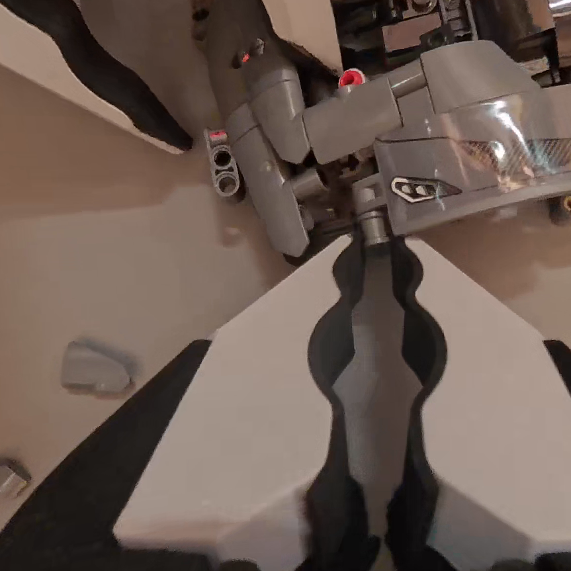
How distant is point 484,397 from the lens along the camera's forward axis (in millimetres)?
78

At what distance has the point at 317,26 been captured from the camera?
133 mm

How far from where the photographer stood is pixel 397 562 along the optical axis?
15.4cm

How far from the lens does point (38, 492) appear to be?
0.075 m

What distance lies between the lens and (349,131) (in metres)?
0.129

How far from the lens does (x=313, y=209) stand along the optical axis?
0.478 feet

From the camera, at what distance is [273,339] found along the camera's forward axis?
0.096m

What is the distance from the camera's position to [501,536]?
0.061 meters

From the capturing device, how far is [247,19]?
14.9cm
